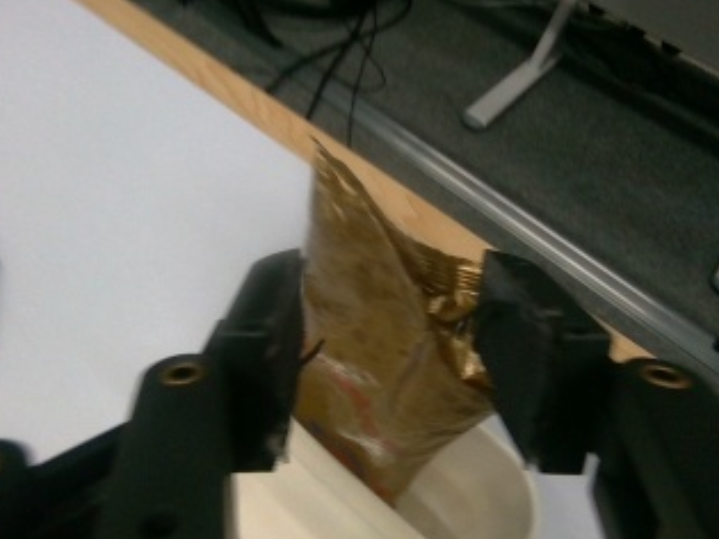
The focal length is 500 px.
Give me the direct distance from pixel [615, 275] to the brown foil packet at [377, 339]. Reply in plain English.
From pixel [615, 275] to the brown foil packet at [377, 339] it is 126 cm.

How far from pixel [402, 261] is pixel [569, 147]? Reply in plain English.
Pixel [569, 147] and pixel [402, 261] sit about 149 cm from each other.

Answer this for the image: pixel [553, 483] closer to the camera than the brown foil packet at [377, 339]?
no

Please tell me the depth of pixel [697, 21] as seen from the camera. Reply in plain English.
The estimated depth of pixel [697, 21] from the camera is 127 cm.

